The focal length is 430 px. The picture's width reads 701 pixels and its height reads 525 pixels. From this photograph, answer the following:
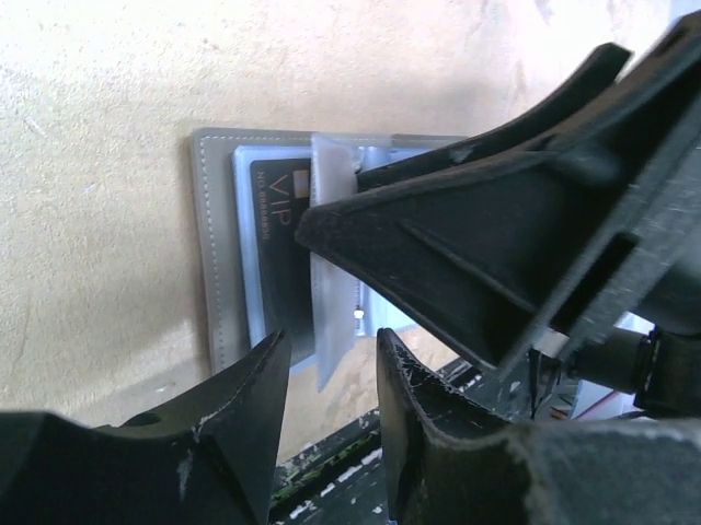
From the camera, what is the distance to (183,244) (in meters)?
0.154

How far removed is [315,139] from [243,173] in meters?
0.029

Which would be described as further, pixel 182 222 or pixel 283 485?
pixel 283 485

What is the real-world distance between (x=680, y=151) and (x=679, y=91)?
0.015 meters

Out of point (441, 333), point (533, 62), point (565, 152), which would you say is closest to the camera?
point (565, 152)

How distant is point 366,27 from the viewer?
194 millimetres

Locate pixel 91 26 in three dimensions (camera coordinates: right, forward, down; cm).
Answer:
(-7.7, 12.3, -7.0)

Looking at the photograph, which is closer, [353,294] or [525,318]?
[525,318]

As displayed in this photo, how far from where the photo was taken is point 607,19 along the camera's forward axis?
38.9 cm

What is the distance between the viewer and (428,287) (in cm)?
13.5

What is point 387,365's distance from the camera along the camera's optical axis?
10.8 centimetres

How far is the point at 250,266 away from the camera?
167mm

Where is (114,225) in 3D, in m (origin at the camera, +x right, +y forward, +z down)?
(-0.078, 0.137, -0.013)

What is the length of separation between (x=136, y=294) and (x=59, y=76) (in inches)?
2.73

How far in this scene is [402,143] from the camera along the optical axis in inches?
8.81

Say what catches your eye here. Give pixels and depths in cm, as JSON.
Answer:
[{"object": "dark credit card", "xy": [272, 247], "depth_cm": 17.0}, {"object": "holder", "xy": [208, 251], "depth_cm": 16.0}]

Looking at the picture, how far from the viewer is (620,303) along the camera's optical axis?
0.398 ft

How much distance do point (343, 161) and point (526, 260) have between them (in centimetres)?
9.0
